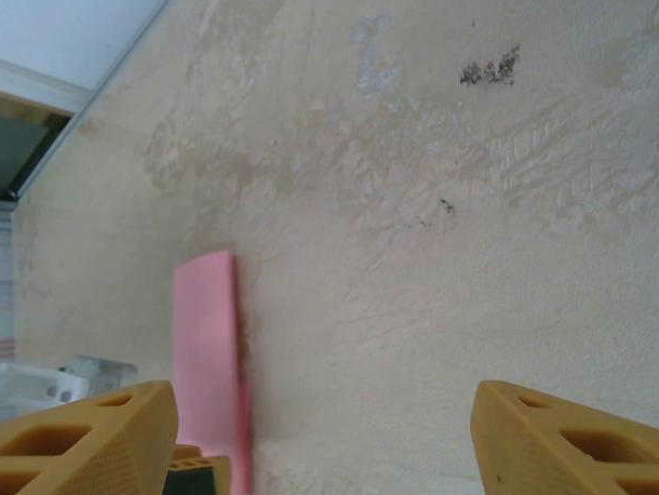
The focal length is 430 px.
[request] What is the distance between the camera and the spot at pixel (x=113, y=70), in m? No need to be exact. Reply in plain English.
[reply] The scene depth at the spot at pixel (x=113, y=70) is 0.52 meters.
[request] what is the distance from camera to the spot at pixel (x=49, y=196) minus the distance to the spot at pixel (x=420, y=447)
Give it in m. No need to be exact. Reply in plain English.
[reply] Depth-wise, the spot at pixel (x=49, y=196) exceeds the spot at pixel (x=420, y=447) by 0.39 meters.
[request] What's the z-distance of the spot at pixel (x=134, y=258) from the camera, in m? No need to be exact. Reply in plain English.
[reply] The distance between the camera and the spot at pixel (x=134, y=258) comes out to 0.45 meters.
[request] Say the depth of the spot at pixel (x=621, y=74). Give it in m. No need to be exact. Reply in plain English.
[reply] The spot at pixel (x=621, y=74) lies at roughly 0.19 meters from the camera.
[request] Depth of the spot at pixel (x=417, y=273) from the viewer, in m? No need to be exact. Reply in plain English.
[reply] The range from the camera to the spot at pixel (x=417, y=273) is 0.24 meters.
